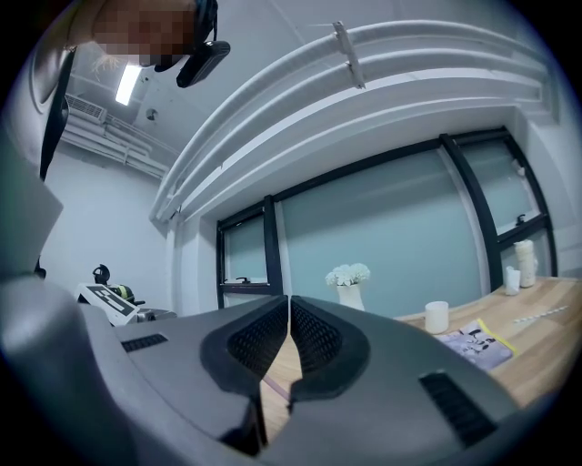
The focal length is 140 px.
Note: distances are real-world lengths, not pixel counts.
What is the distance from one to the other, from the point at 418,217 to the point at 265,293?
1.33m

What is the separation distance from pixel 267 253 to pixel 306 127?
3.485ft

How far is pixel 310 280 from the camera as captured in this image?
41.30 inches

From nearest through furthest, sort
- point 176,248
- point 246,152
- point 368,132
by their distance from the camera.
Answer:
1. point 368,132
2. point 246,152
3. point 176,248

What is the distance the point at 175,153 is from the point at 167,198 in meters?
1.24

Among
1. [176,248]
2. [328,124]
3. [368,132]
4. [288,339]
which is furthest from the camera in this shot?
[176,248]

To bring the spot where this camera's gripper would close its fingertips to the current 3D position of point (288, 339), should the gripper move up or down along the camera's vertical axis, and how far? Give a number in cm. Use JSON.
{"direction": "down", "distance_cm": 40.6}

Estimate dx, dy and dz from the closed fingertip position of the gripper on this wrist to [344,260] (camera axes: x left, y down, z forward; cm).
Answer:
(-38.8, 16.6, 84.1)

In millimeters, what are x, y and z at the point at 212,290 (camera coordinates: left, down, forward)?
(952, 722, 1437)

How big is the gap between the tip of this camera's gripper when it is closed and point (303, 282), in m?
1.04

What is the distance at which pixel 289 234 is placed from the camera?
1234 millimetres

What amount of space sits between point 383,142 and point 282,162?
2.495ft

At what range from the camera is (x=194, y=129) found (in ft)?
5.47

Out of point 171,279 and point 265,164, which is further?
point 171,279

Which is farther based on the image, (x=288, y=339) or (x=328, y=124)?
(x=328, y=124)

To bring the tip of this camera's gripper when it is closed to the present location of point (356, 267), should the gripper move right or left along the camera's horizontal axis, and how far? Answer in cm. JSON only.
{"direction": "right", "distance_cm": 19.5}

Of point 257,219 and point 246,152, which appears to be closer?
point 246,152

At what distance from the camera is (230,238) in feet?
5.46

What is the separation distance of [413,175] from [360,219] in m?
0.54

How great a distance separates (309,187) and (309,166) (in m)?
0.22

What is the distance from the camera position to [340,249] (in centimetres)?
97.7

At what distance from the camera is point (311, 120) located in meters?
0.81

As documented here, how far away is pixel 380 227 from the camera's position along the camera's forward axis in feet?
2.82

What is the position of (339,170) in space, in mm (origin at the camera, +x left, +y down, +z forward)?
(-393, -492, 1037)

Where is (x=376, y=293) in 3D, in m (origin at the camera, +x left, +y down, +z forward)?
(-0.574, 0.423, 0.790)

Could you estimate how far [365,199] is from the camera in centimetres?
94.7

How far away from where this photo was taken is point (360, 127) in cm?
70.8
